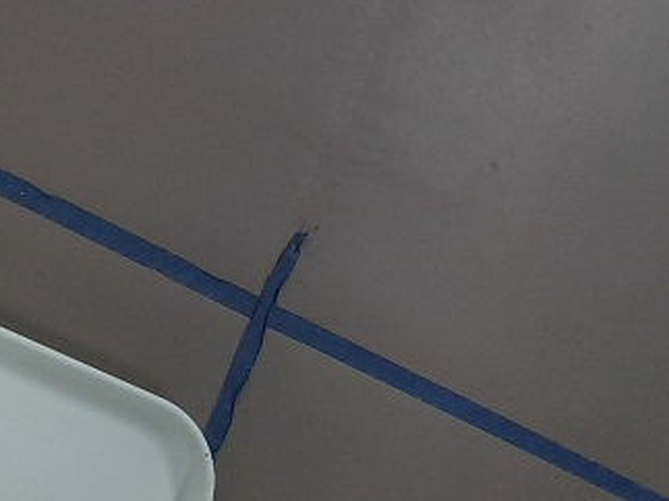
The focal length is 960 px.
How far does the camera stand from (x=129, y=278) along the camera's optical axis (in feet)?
1.23

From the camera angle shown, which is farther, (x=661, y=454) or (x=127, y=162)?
(x=661, y=454)

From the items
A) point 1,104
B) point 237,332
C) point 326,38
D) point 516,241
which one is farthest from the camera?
point 516,241

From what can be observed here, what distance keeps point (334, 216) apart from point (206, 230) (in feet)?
0.19

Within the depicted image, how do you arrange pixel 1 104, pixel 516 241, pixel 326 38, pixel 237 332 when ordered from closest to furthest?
pixel 1 104
pixel 237 332
pixel 326 38
pixel 516 241

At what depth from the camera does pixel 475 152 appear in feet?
1.49

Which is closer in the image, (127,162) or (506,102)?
(127,162)

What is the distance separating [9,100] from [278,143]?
0.11m

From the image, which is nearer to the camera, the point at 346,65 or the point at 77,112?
the point at 77,112

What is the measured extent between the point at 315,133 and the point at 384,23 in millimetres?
63

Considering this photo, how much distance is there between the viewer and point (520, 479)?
0.44 metres

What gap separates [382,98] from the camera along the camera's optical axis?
1.428ft

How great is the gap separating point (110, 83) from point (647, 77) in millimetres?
274

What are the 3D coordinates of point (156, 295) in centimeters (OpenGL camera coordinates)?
(-7.1, -1.8, -37.7)

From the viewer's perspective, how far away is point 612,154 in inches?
19.25

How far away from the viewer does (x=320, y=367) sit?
405mm

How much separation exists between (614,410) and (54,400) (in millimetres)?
264

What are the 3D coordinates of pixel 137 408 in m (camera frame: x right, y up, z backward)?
(-0.075, -0.061, -0.362)

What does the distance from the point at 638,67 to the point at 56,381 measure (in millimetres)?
327

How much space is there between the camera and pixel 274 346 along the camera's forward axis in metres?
0.40

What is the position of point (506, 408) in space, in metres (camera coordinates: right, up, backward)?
(0.077, -0.072, -0.444)

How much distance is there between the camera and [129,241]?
375 millimetres

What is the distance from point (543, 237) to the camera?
0.47m
